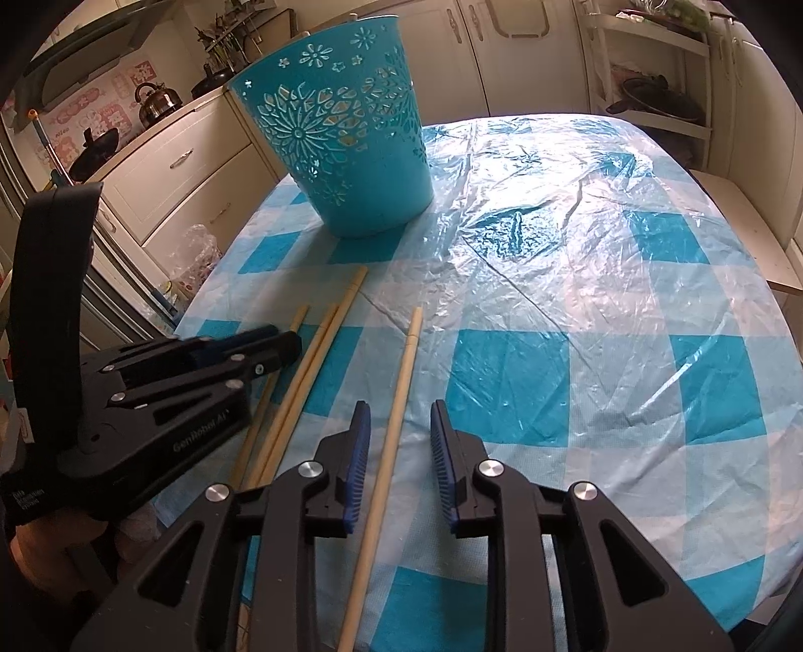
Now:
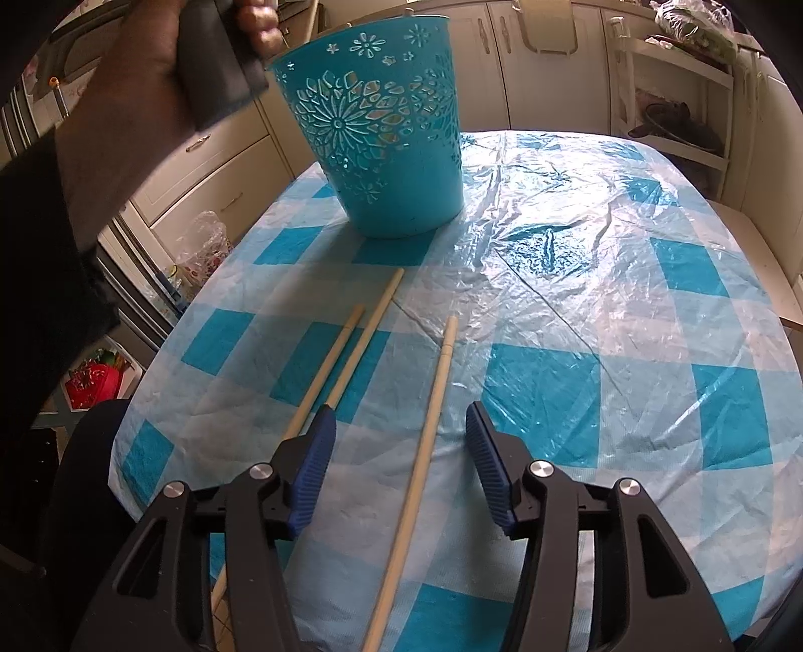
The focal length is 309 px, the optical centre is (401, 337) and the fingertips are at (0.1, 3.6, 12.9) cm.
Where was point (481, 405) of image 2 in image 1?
[441, 401]
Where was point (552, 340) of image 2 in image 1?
[519, 321]
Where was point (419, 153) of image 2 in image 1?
[379, 151]
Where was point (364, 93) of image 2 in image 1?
[318, 101]
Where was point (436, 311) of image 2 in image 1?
[405, 303]
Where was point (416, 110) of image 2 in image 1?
[371, 110]
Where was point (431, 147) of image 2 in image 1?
[390, 144]
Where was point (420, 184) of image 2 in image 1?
[384, 181]
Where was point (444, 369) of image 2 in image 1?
[409, 359]
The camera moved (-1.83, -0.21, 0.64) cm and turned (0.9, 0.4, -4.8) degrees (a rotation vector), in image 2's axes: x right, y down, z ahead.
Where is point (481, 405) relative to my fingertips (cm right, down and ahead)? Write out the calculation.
Match in image 1: (441, 401)
Lens distortion: small
Corrected for the turn = (441, 401) rotated by (-0.9, -0.4, 4.8) degrees = (433, 409)
Shift in x = 433 - 481 = -48 px
Pixels from centre = 433 - 401 = 32 px
Depth = (focal length · move right - pixels from centre · move ahead) / shift = (309 · (-1.83) - 32 · 0.64) / (-48) = (-565.47 - 20.48) / (-48) = -585.95 / (-48) = 12.2 cm
Right of the camera ≈ 3.3 cm
Down from the camera ≈ 2.8 cm
From the fingertips = (right, down, depth) - fingertips = (3.3, 2.8, 12.2) - (0.1, 3.6, 12.9) = (3.2, -0.8, -0.7) cm
Between the fingers? maybe
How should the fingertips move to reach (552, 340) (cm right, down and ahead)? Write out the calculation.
Match in image 1: (519, 321)
Lens distortion: too large to triangulate
Estimated depth ≈ 14.9 cm
Right of the camera ≈ 8.0 cm
Down from the camera ≈ 0.2 cm
From the fingertips = (right, down, depth) - fingertips = (8.0, 0.2, 14.9) - (0.1, 3.6, 12.9) = (7.9, -3.4, 2.0) cm
Between the fingers? no
